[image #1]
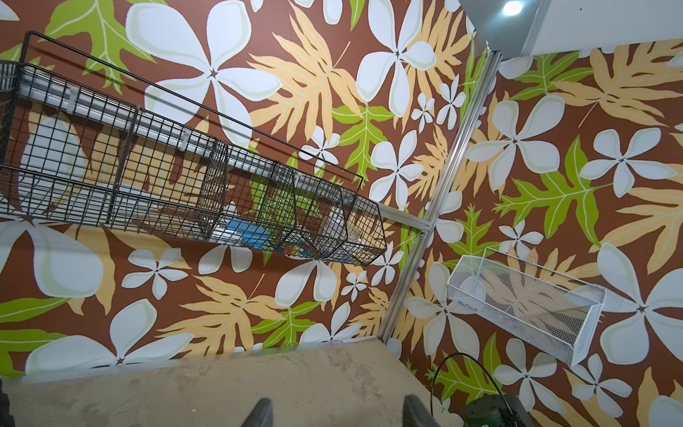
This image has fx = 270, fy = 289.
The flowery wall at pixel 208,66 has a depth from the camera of 41.5 centimetres.
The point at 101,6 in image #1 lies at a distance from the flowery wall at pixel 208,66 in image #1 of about 12.9 centimetres.
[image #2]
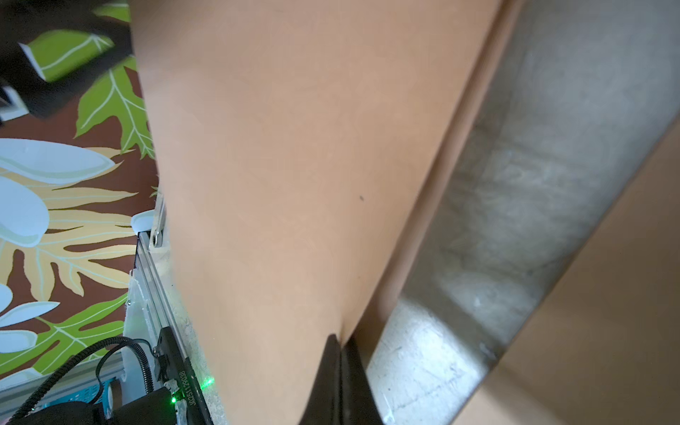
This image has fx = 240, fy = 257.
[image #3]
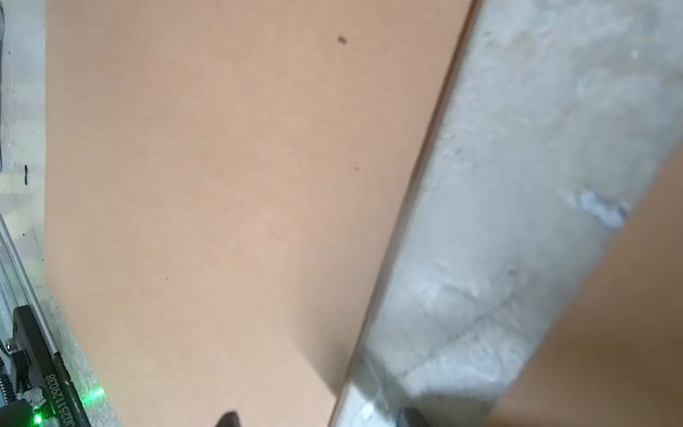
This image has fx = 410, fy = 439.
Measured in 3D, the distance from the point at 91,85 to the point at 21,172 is 17.8 centimetres.
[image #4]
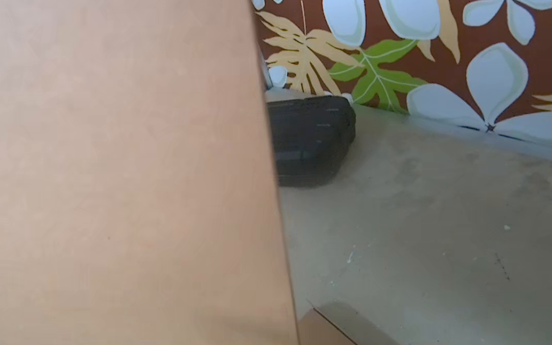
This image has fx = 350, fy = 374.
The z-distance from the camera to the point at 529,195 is 46.1 centimetres.
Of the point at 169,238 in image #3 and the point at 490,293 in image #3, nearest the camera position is the point at 490,293 in image #3.
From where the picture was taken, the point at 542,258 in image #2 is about 8.9 centimetres away.
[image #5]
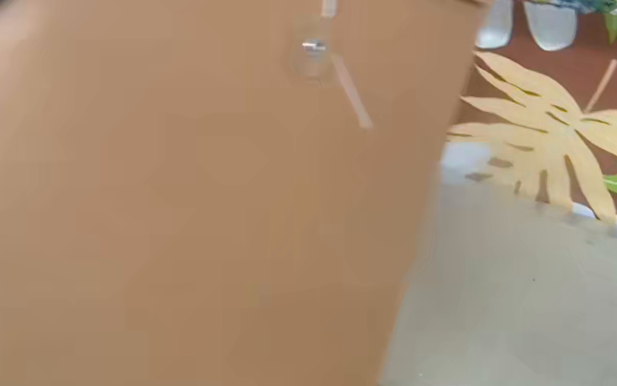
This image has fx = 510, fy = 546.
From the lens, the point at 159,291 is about 20.8 centimetres away.
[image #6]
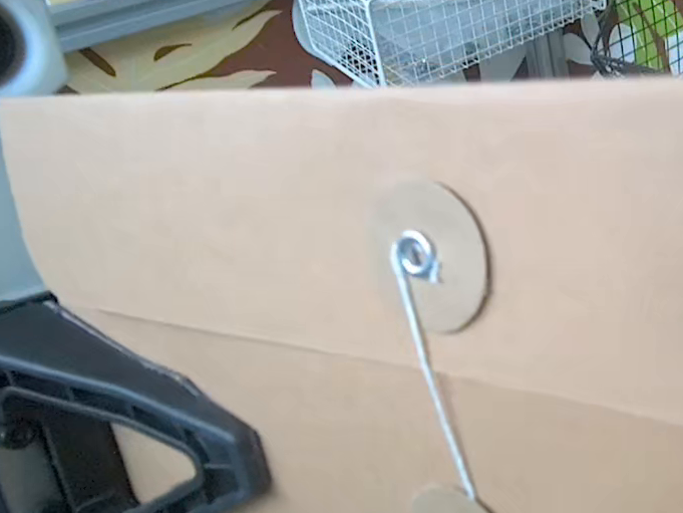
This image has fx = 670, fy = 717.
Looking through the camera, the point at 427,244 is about 10.8 centimetres away.
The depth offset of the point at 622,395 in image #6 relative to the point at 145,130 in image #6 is -6.4 centimetres.
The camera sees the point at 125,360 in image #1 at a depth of 48.8 centimetres.
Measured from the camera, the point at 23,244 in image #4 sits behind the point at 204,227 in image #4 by 2.2 centimetres.
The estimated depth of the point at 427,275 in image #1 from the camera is 87.5 centimetres.
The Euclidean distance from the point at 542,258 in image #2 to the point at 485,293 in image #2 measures 2.4 centimetres.
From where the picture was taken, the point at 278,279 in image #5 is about 25.3 centimetres away.
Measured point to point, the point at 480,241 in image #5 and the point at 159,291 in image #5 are 44.5 centimetres apart.
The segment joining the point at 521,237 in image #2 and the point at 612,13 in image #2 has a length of 7.5 centimetres.
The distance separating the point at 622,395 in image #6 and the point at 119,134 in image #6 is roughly 11.3 centimetres.
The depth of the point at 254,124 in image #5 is 20.5 centimetres.
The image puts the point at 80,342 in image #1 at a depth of 44.4 centimetres.
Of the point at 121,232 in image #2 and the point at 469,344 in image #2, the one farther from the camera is the point at 121,232 in image #2.
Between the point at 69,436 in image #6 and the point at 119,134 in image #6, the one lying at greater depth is the point at 69,436 in image #6.
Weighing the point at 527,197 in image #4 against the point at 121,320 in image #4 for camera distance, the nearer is the point at 121,320 in image #4.
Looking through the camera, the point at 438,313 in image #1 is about 82.3 centimetres away.
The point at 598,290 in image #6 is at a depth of 8.7 centimetres.
